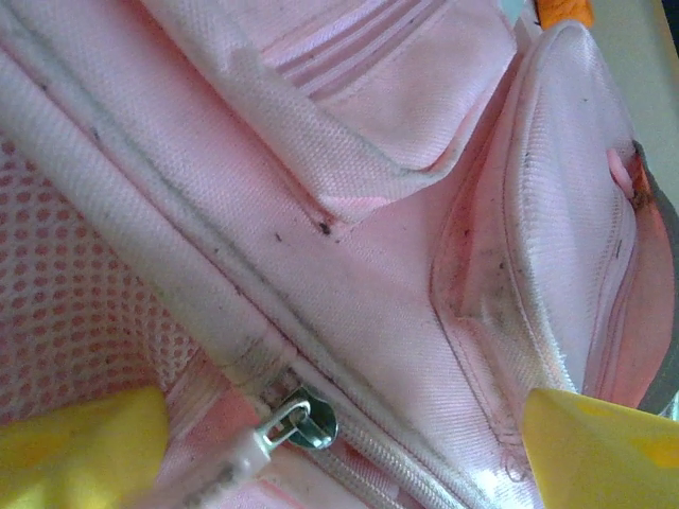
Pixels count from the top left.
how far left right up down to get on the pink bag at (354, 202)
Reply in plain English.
Go 0.1 inches right and 1.7 inches up.
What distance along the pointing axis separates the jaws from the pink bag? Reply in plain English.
Roughly 0.6 inches ahead of the tips.
